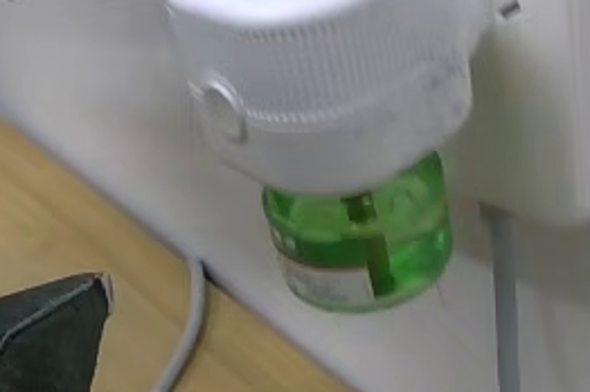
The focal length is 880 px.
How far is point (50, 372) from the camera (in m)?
0.084
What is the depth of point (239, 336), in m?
0.455
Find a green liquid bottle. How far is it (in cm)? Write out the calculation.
Position in the image: (363, 251)
Edge pixels: (282, 258), (449, 222)
Size in the image = sqrt((449 - 282)**2 + (258 - 222)**2) = 171 px
True size ~ 4.1 cm
Depth = focal length * true size / size in the image = 880 * 4.1 / 171 = 21.1 cm
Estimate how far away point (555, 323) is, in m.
0.297
